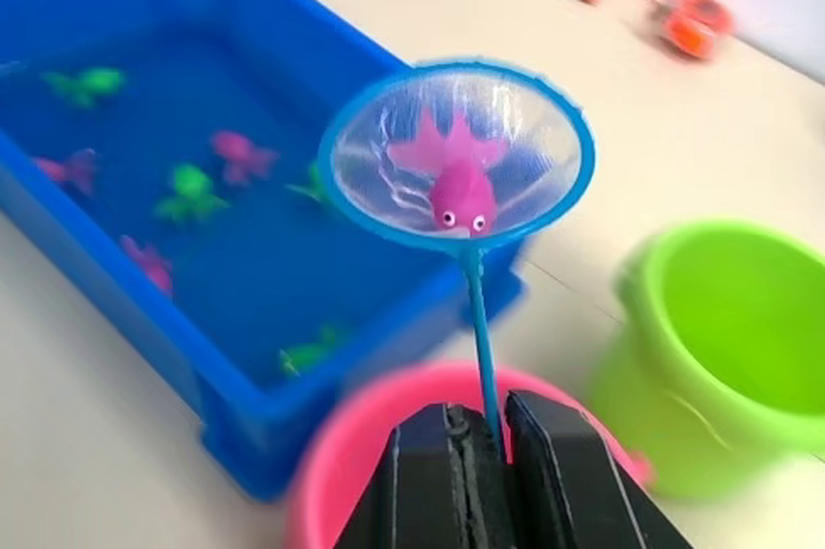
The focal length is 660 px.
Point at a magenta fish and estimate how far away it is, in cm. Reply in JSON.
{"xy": [460, 159], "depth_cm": 18.0}
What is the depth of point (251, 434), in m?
0.250
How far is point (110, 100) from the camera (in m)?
0.383
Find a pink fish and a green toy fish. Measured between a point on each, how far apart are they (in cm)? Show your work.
Pink fish: at (245, 159), depth ≈ 38.4 cm
Green toy fish: at (95, 83), depth ≈ 37.6 cm
Offset across the image ≈ 9.5 cm
Depth offset = 38.4 - 37.6 = 0.8 cm
Distance = sqrt(offset across the image^2 + depth offset^2) = sqrt(9.5^2 + 0.8^2) = 9.5 cm
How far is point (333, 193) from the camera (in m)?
0.191
